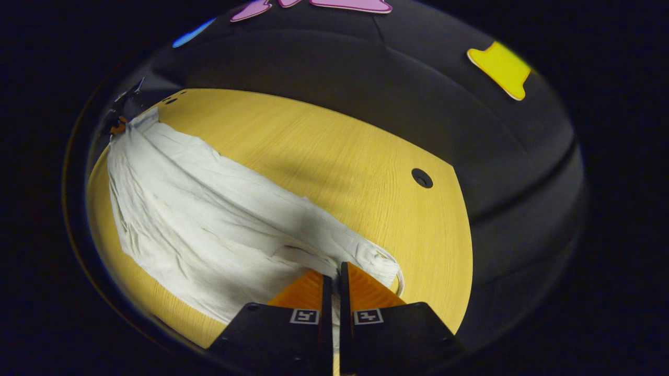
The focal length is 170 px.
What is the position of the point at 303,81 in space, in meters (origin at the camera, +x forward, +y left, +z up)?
(0.310, 0.075, 0.295)

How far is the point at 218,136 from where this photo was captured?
0.773 feet

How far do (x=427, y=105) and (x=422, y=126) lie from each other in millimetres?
63

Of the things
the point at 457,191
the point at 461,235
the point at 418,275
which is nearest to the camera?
the point at 418,275

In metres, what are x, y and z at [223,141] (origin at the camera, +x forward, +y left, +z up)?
(0.230, 0.192, 0.098)

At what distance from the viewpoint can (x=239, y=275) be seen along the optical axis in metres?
0.129

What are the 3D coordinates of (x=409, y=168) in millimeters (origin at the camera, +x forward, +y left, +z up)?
(302, -145, 51)

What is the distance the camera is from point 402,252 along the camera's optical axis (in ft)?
0.613

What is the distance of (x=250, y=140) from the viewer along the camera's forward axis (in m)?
0.246

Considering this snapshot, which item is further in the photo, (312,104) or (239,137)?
(312,104)

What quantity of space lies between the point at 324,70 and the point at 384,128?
0.209 meters

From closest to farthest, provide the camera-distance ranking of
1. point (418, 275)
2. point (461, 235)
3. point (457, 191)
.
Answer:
point (418, 275) → point (461, 235) → point (457, 191)

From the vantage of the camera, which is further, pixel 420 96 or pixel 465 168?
pixel 465 168

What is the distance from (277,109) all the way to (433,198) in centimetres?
38.7

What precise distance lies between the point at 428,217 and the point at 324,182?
0.176 metres

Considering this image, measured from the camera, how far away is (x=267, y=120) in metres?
0.292

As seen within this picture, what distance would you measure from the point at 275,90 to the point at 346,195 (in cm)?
38.6

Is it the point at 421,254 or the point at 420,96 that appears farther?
the point at 420,96

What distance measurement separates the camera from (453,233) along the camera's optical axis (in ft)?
0.760

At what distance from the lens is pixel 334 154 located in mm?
269

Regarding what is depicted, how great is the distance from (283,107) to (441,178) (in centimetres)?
40.7

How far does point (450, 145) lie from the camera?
31.6 centimetres

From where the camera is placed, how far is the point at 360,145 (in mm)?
304
